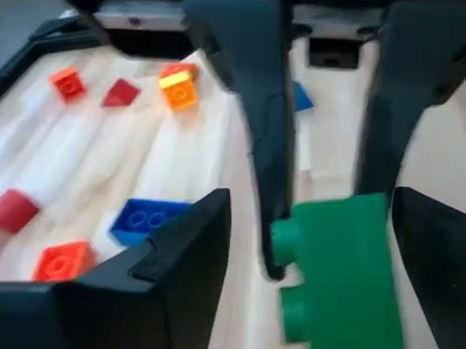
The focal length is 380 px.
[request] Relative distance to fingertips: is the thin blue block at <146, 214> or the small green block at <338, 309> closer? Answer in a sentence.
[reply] Between the thin blue block at <146, 214> and the small green block at <338, 309>, my fingertips are closest to the small green block.
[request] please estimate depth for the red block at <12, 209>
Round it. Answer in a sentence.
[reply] The range from the camera to the red block at <12, 209> is 12 in.
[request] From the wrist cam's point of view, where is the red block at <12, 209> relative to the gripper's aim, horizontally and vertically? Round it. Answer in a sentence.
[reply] To aim the arm at the red block at <12, 209>, jog it 9 in left and 4 in down.
